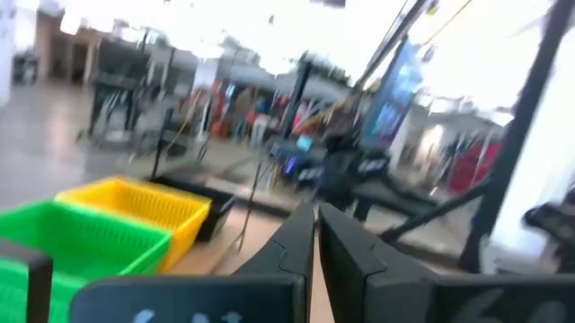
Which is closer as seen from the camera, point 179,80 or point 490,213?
point 490,213

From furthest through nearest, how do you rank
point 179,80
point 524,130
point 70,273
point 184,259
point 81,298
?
point 179,80 → point 524,130 → point 184,259 → point 70,273 → point 81,298

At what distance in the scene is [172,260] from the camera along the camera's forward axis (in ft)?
1.291

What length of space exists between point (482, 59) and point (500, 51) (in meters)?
0.161

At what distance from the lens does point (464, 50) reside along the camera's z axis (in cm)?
279.0

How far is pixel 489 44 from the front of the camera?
9.004 feet

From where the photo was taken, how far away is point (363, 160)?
2.288 ft

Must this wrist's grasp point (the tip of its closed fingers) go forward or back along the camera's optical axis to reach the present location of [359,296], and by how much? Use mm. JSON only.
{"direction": "back", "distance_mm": 48}

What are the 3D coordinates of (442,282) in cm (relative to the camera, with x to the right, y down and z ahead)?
(1.8, 1.4, 3.5)

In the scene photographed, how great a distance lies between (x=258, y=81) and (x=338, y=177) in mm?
3223

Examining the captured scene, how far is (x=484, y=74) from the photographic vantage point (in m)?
2.800

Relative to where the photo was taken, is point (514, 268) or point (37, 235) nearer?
point (37, 235)

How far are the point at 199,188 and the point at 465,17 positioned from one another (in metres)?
3.172

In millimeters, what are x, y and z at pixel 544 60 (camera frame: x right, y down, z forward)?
(623, -256, 707)

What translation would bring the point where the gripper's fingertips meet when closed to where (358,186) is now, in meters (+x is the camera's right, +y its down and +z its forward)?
(0.162, 0.035, 0.619)

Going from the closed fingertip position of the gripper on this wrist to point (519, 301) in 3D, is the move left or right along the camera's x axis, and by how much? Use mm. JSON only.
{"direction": "right", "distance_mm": 18}

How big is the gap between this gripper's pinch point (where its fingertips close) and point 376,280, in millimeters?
55

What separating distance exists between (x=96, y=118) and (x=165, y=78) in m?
0.936

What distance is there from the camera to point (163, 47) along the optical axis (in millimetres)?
3620

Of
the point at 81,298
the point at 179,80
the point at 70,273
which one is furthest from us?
the point at 179,80

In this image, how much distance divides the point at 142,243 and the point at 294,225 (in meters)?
0.326

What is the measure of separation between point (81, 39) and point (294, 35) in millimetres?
2887

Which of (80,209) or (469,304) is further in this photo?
(80,209)

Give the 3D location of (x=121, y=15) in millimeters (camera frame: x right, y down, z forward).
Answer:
(-2116, -1877, 3618)

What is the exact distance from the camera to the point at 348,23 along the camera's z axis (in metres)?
3.344

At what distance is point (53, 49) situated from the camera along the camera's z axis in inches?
152.74

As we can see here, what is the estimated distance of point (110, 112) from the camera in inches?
130.57
